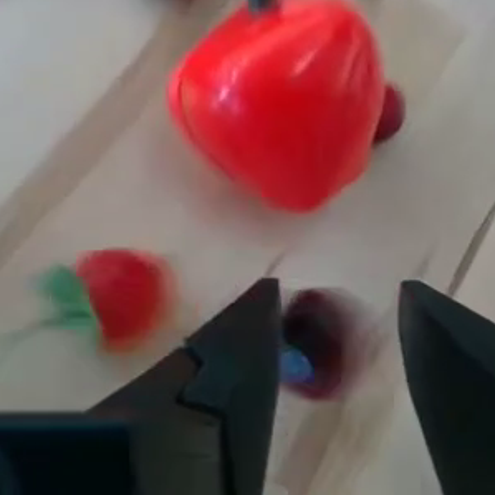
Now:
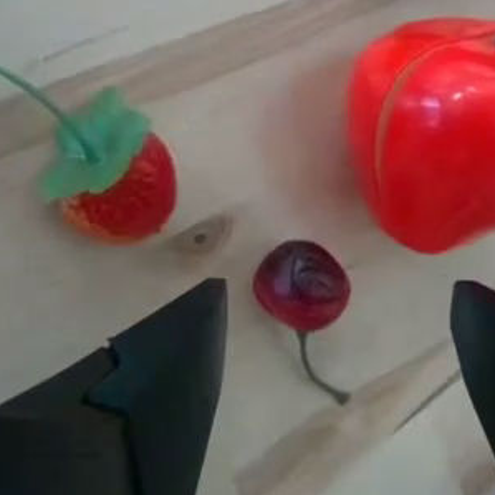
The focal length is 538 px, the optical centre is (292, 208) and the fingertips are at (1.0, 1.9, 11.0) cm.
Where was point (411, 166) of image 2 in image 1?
[253, 149]
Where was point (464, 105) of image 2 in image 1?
[243, 79]
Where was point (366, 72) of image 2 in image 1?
[178, 102]
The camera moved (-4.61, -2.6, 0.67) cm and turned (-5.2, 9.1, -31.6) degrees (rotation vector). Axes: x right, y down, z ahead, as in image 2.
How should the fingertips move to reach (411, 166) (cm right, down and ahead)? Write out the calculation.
Match in image 1: (253, 149)
Lens distortion: small
With the camera's turn undone = (253, 149) rotated by (5.2, -9.1, 31.6) degrees = (220, 64)
Parallax in x = 220 - 411 = -191 px
Pixels from centre = 220 - 292 = -72 px
Depth = (focal length * move right - pixels from centre * move ahead) / parallax = (538 * (-4.61) - (-72) * 0.67) / (-191) = (-2480.18 - (-48.24)) / (-191) = -2431.94 / (-191) = 12.7 cm
Right of the camera = (x - centre x) * depth / focal length = (411 - 292) * 12.7 / 538 = 2.8 cm
Down from the camera = (y - centre y) * depth / focal length = (166 - 208) * 12.7 / 538 = -1.0 cm
Offset = (right, down, depth) - fingertips = (2.8, -1.0, 12.7) - (1.0, 1.9, 11.0) = (1.8, -2.9, 1.7) cm
Between the fingers? no
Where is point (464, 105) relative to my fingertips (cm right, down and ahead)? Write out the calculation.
Match in image 1: (243, 79)
Lens distortion: small
With the camera's turn undone = (243, 79) rotated by (5.2, -9.1, 31.6) degrees = (250, -5)
Parallax in x = 250 - 464 = -214 px
Pixels from centre = 250 - 292 = -42 px
Depth = (focal length * move right - pixels from centre * move ahead) / parallax = (538 * (-4.61) - (-42) * 0.67) / (-214) = (-2480.18 - (-28.14)) / (-214) = -2452.04 / (-214) = 11.5 cm
Right of the camera = (x - centre x) * depth / focal length = (464 - 292) * 11.5 / 538 = 3.7 cm
Down from the camera = (y - centre y) * depth / focal length = (105 - 208) * 11.5 / 538 = -2.2 cm
Offset = (right, down, depth) - fingertips = (3.7, -2.2, 11.5) - (1.0, 1.9, 11.0) = (2.7, -4.1, 0.5) cm
Between the fingers? no
